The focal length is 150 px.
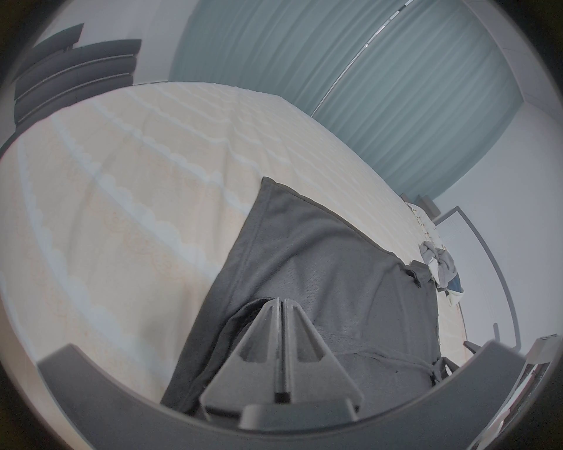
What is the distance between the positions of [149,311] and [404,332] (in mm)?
331

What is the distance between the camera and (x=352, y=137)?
1192mm

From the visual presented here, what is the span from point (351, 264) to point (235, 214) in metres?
0.16

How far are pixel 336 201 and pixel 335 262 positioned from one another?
15.9cm

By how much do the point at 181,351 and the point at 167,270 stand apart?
56 mm

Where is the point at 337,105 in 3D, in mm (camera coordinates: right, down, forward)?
(484, -1018, 1048)

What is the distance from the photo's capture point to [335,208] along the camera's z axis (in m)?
0.27

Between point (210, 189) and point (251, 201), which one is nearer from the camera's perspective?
point (210, 189)

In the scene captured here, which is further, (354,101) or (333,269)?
(354,101)

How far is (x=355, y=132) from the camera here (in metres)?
1.16

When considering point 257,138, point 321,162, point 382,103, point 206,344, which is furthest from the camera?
point 382,103

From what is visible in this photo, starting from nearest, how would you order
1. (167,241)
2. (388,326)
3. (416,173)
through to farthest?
(167,241)
(388,326)
(416,173)

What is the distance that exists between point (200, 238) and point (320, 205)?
173 mm

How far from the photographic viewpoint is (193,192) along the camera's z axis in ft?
0.45

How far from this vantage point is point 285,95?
1082mm

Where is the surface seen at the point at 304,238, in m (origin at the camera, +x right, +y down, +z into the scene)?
(0.027, 0.016, 0.170)

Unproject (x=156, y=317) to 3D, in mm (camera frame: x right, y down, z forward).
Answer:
(-79, 59, 70)

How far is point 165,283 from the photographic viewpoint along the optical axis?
0.09 m

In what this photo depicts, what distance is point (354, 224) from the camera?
28.2cm

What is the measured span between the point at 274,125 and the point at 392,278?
0.48m

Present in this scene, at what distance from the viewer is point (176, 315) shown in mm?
78

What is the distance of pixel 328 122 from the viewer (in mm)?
1161

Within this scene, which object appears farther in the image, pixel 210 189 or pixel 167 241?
pixel 210 189
